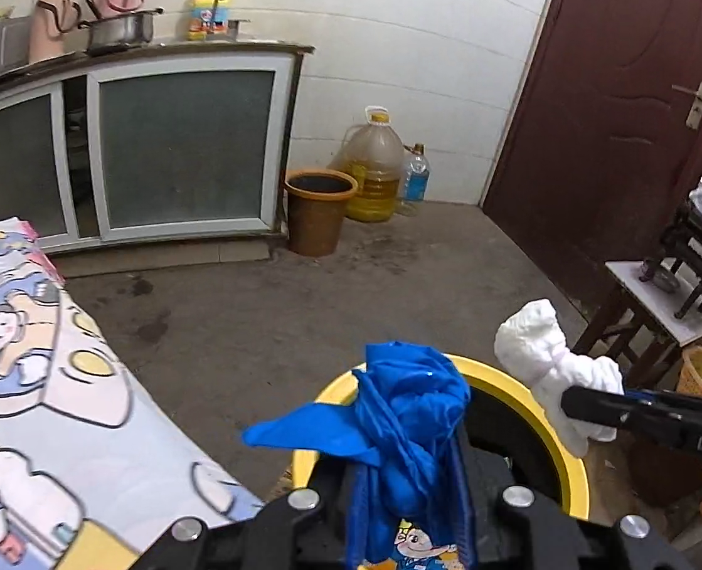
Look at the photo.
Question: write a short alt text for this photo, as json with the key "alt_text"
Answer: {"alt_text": "a gripper holding a crumpled blue plastic bag over a yellow-rimmed bin in a room with a grey floor"}

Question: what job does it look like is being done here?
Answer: throwing stuff in the trash

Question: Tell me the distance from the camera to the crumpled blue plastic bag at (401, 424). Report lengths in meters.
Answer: Approx. 0.09 m.

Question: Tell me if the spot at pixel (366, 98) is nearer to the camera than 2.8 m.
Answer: Yes.

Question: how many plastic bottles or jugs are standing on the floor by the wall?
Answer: two of them

